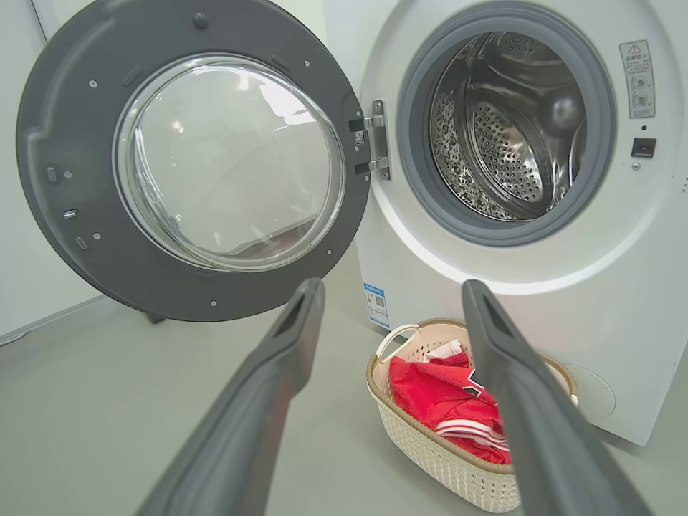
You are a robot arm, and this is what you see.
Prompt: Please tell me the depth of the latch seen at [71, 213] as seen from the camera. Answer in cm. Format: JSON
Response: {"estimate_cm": 42.8}

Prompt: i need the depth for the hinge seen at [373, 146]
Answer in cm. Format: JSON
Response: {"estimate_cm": 65.6}

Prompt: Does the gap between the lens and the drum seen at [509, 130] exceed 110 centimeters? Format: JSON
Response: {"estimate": false}

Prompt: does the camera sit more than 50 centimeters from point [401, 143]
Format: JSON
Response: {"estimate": true}

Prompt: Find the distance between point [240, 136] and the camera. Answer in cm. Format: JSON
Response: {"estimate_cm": 51.5}

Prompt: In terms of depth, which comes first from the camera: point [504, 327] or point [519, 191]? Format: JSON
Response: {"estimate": "point [504, 327]"}

